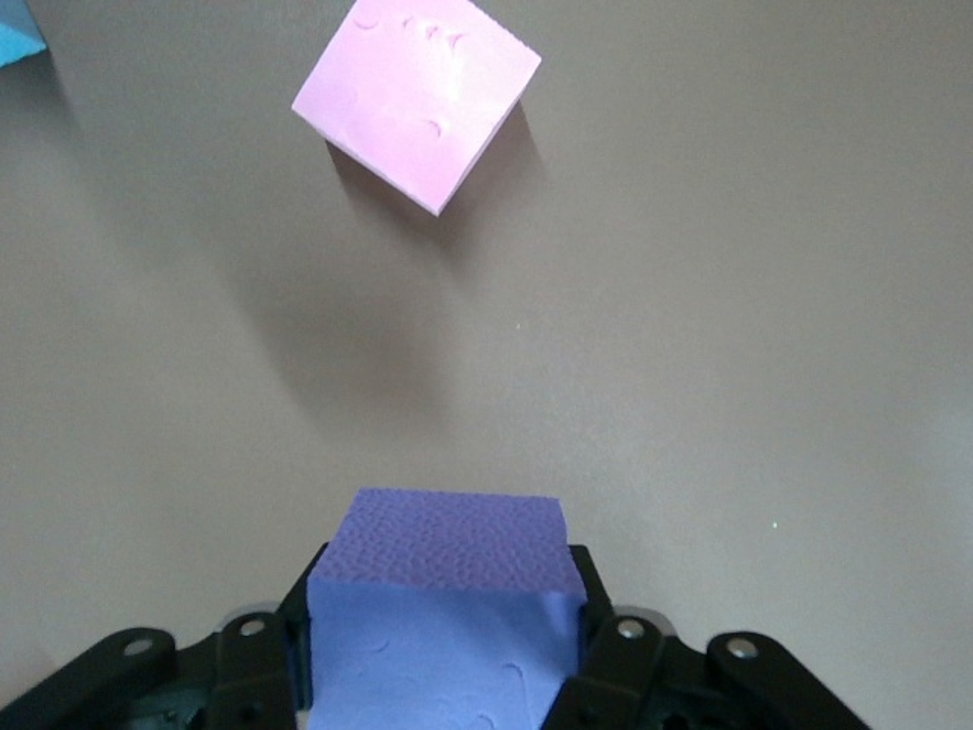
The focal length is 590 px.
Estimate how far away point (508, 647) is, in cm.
12.4
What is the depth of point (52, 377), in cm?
26.7
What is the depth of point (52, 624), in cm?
29.6
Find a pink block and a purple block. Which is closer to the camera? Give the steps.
Pink block: at (417, 82), depth ≈ 19.6 cm
Purple block: at (447, 596), depth ≈ 12.3 cm
Compare the depths: 12.3 < 19.6
Closer: purple block
